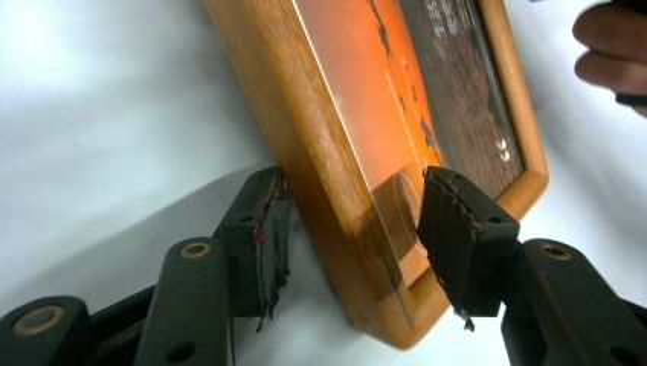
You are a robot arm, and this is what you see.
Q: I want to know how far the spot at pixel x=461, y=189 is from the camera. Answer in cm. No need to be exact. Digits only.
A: 9
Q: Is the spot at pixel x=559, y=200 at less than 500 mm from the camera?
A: Yes.
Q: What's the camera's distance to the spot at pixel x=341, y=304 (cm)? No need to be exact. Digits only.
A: 12
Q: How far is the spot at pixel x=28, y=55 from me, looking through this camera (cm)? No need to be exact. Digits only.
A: 10
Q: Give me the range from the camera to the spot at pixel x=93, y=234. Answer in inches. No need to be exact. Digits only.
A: 4
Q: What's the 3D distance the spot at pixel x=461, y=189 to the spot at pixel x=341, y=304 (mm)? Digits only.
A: 64
